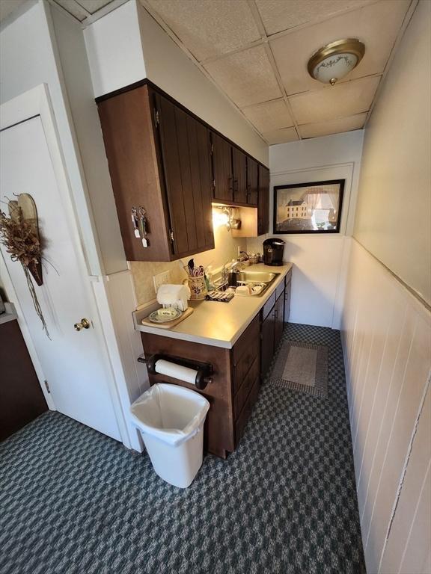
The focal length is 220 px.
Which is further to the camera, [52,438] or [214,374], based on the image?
[52,438]

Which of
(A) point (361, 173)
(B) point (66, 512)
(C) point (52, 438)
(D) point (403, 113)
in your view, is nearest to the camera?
(D) point (403, 113)

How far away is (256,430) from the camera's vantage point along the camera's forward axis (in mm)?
1645

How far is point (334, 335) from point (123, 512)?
2.77 metres

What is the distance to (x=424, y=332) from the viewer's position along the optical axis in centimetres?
62

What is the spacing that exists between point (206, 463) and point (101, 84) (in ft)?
7.48

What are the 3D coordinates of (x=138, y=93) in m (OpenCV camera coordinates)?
(-0.36, -0.92, 1.03)

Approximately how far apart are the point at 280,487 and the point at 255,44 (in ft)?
8.28

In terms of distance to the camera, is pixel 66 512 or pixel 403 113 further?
pixel 66 512

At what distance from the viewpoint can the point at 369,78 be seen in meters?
1.52

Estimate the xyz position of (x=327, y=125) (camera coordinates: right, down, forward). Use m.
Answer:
(1.18, -1.70, 2.29)

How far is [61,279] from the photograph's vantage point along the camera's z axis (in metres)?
1.34

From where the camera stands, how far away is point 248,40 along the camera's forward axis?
1167mm

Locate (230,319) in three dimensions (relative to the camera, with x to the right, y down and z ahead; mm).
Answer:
(100, 212, 1411)

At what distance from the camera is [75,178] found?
1064mm

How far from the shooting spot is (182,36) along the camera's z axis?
3.74 feet

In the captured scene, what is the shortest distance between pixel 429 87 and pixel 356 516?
1942mm

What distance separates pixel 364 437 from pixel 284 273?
1635 millimetres

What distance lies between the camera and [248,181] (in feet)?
7.17

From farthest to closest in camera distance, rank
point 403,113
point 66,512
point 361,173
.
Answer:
point 361,173
point 66,512
point 403,113

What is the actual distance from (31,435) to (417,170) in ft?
9.48

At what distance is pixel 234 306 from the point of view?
5.30 feet
